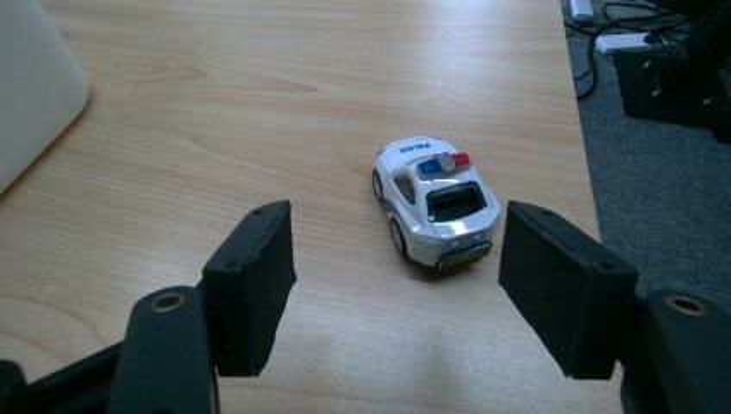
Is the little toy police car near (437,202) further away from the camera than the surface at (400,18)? No
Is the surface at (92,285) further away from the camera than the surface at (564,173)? No
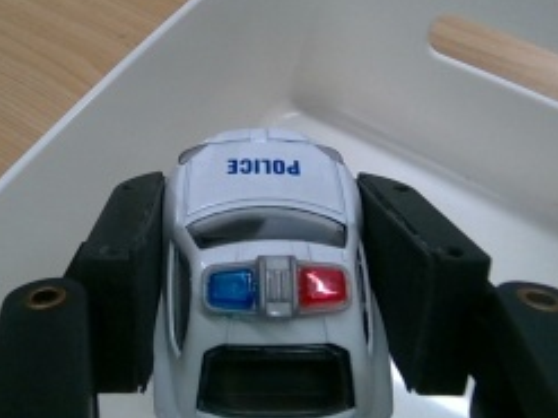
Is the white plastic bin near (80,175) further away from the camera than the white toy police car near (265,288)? Yes
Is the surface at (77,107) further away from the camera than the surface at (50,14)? No
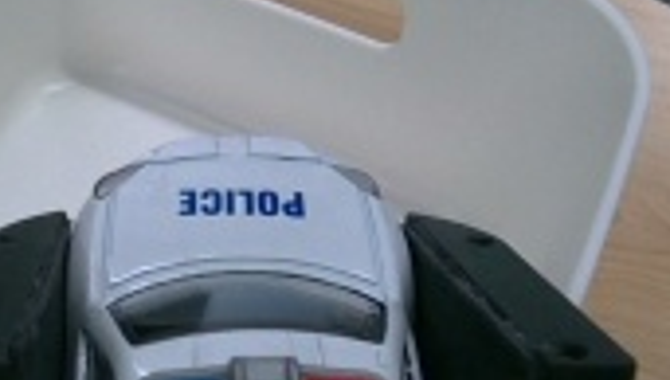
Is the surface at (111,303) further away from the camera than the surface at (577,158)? No
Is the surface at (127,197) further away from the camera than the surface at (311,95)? No
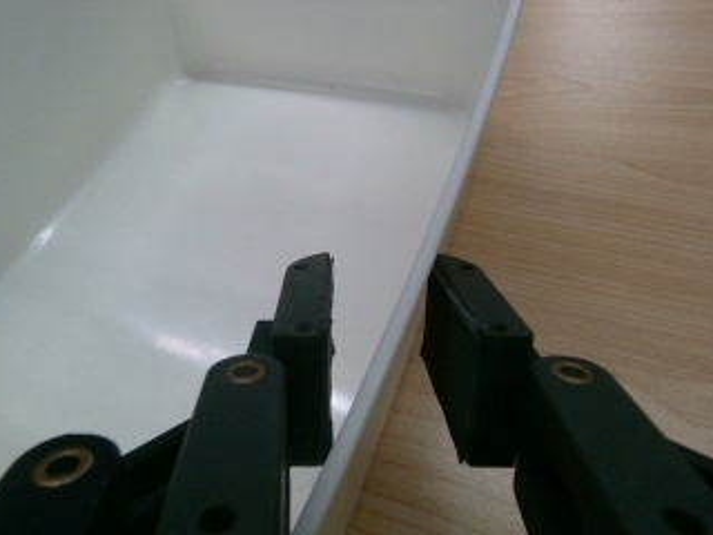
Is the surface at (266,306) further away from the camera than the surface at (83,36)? No
